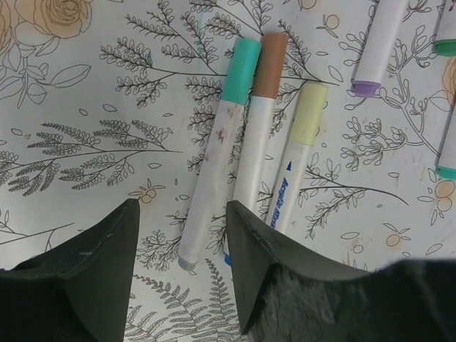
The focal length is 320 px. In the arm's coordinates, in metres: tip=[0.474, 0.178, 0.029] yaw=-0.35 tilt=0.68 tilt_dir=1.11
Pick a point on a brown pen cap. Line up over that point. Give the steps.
Brown pen cap: at (267, 83)
Going straight down, the gripper lands at: (179, 193)
Gap right in the image ≈ 0.043 m
Gap up in the image ≈ 0.057 m
Image right, in the arm's axes = (cos(yaw), sin(yaw)) = (cos(-0.35), sin(-0.35)) = (0.939, -0.343)
Image up, in the arm's axes = (-sin(yaw), cos(yaw)) = (0.343, 0.939)
Move = gap right · image right + gap up · image up = 0.043 · (0.939, -0.343) + 0.057 · (0.343, 0.939) = (0.060, 0.039) m
Goal = tip + move = (0.474, 0.178) + (0.060, 0.039) = (0.534, 0.217) m
Length of the move = √(0.060² + 0.039²) = 0.072 m
Lined up before the move (within 0.02 m)? 0.072 ≥ 0.02, so no
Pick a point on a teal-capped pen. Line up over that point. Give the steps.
Teal-capped pen: at (212, 180)
Going straight down, the gripper lands at: (179, 193)
Gap right in the image ≈ 0.018 m
Gap up in the image ≈ 0.007 m
Image right, in the arm's axes = (cos(yaw), sin(yaw)) = (cos(-0.35), sin(-0.35)) = (0.939, -0.343)
Image up, in the arm's axes = (-sin(yaw), cos(yaw)) = (0.343, 0.939)
Move = gap right · image right + gap up · image up = 0.018 · (0.939, -0.343) + 0.007 · (0.343, 0.939) = (0.019, 0.000) m
Goal = tip + move = (0.474, 0.178) + (0.019, 0.000) = (0.493, 0.178) m
Length of the move = √(0.019² + 0.000²) = 0.019 m
Lined up before the move (within 0.02 m)? 0.019 < 0.02, so yes
